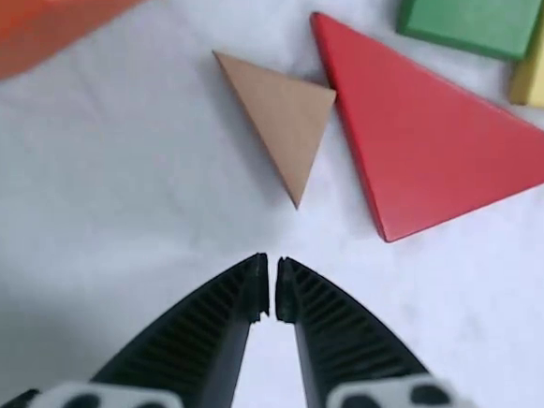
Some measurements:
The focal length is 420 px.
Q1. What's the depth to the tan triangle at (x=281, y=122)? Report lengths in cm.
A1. about 11.5 centimetres

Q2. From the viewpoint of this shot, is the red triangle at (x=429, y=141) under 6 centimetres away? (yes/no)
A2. no

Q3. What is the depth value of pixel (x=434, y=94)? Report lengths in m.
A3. about 0.118 metres

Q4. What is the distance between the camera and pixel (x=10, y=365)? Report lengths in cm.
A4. about 13.7 centimetres

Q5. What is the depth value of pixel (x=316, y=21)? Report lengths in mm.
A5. about 112 millimetres

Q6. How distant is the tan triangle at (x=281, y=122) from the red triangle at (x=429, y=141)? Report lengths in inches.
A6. about 1.7 inches

